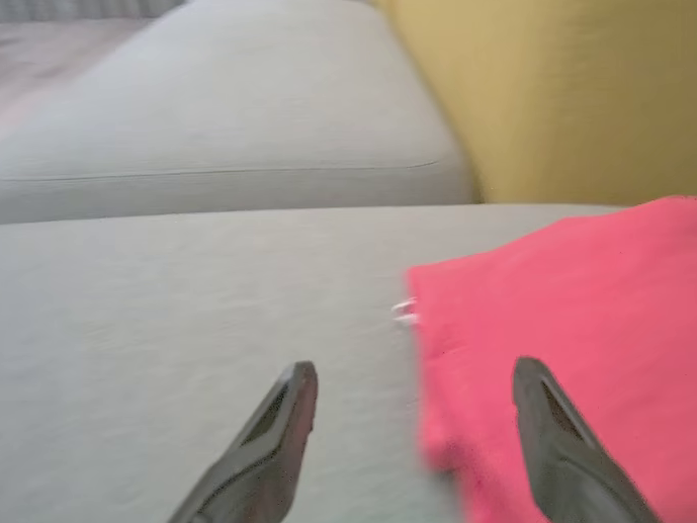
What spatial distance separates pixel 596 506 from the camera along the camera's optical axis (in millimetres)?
65

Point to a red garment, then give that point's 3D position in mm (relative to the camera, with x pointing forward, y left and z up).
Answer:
(690, 376), at (160, -122, -40)

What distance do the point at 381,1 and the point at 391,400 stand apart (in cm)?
154.7

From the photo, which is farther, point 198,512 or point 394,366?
point 394,366

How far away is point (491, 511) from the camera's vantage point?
138 millimetres

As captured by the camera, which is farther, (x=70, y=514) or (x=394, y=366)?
(x=394, y=366)

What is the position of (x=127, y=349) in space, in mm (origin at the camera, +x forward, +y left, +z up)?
(240, 102, -41)

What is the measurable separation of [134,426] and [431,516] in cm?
12.3

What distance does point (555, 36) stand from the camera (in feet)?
1.51

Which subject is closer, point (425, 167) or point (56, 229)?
point (56, 229)

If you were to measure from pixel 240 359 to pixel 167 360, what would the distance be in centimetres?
3.3

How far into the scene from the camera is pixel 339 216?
37.1cm

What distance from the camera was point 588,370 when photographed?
16.6 cm

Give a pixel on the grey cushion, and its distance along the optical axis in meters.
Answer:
(64, 357), 0.237 meters

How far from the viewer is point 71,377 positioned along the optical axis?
225mm

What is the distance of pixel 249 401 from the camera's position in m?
0.21

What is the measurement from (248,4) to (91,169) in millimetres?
852

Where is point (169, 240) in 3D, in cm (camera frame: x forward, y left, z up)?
(34.1, 11.4, 1.2)

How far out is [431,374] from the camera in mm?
184
